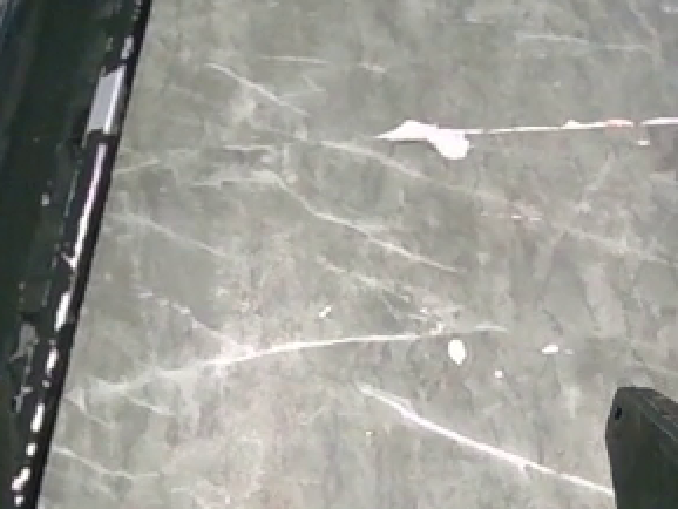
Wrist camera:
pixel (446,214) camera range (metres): 0.347
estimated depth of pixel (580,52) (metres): 0.368
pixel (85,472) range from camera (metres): 0.328
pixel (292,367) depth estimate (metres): 0.331
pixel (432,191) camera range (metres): 0.353
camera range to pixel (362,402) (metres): 0.320
